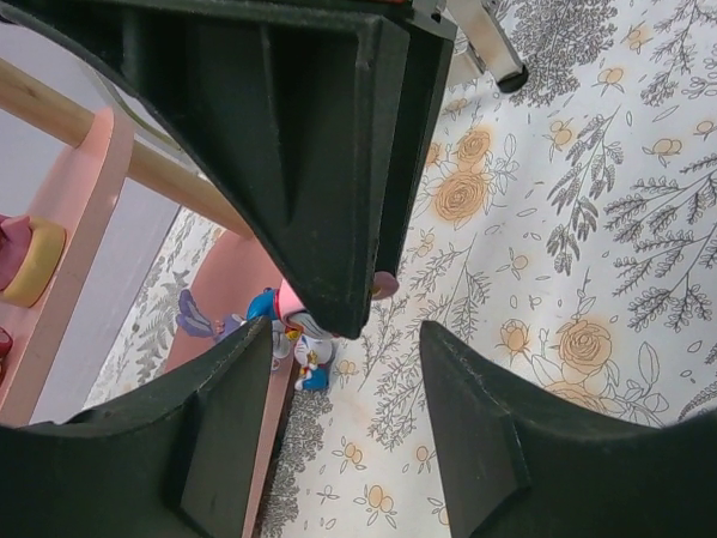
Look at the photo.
Question: Depth estimate for the spot at (x=540, y=511), please.
A. 1.2 inches
B. 4.7 inches
C. 2.4 inches
D. 9.0 inches
Answer: C

Question: Give me the depth of the pink hat at (x=290, y=302).
A. 2.7 inches
B. 3.8 inches
C. 5.5 inches
Answer: C

Question: How distant is the spot at (x=540, y=511) from the spot at (x=409, y=526)?
A. 9.6 inches
B. 5.2 inches
Answer: A

Question: How much distance separates the camera from the spot at (x=299, y=376)?
A. 5.1 inches
B. 8.8 inches
C. 25.8 inches
D. 15.0 inches
Answer: D

